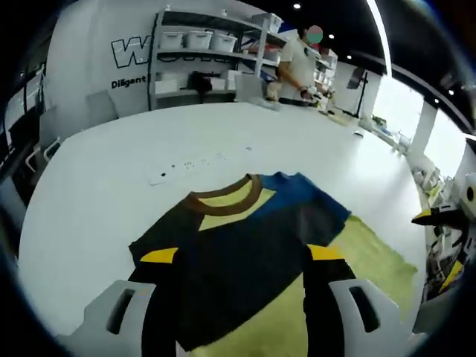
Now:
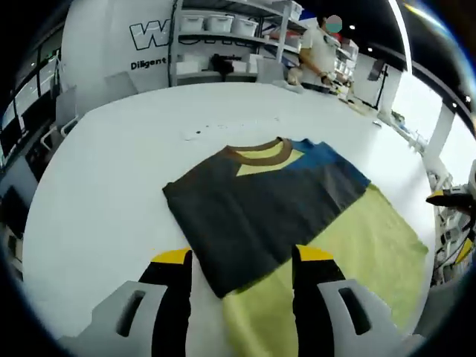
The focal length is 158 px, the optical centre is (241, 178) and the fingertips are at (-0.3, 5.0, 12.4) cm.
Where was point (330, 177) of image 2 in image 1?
[304, 218]
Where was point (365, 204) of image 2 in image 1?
[344, 240]
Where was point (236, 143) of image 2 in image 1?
[201, 188]
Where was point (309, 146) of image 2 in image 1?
[281, 180]
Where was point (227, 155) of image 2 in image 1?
[190, 205]
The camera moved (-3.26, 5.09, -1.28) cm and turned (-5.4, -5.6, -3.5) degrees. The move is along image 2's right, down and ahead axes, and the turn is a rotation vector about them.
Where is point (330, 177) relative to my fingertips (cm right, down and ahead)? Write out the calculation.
In image 1: (304, 218)
Lens distortion: too large to triangulate
Depth by eye ≈ 24.3 cm
Right of the camera ≈ 15.4 cm
Down from the camera ≈ -0.2 cm
Offset = (right, down, depth) − fingertips = (15.4, -0.2, 24.3) − (-0.3, 5.0, 12.4) = (15.7, -5.2, 11.9) cm
Between the fingers? no
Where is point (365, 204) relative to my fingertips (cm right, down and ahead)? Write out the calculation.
In image 1: (344, 240)
Lens distortion: too large to triangulate
Depth by eye ≈ 21.1 cm
Right of the camera ≈ 21.7 cm
Down from the camera ≈ 4.5 cm
Offset = (right, down, depth) − fingertips = (21.7, 4.5, 21.1) − (-0.3, 5.0, 12.4) = (22.0, -0.5, 8.7) cm
Between the fingers? no
